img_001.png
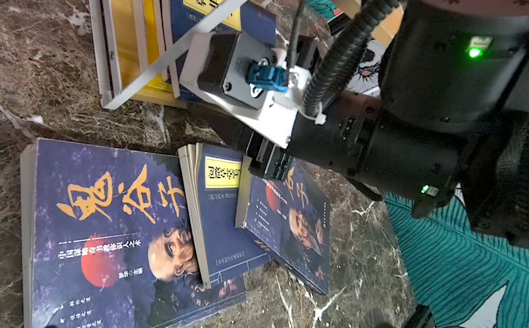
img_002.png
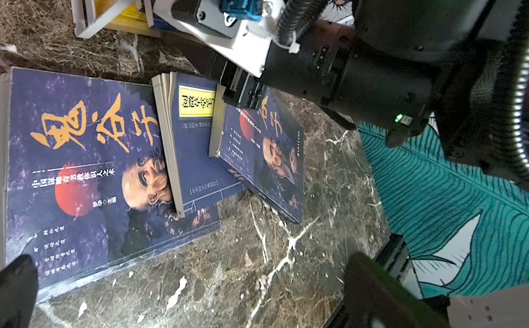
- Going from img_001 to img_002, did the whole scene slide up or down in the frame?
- up
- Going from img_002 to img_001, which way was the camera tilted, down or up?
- up
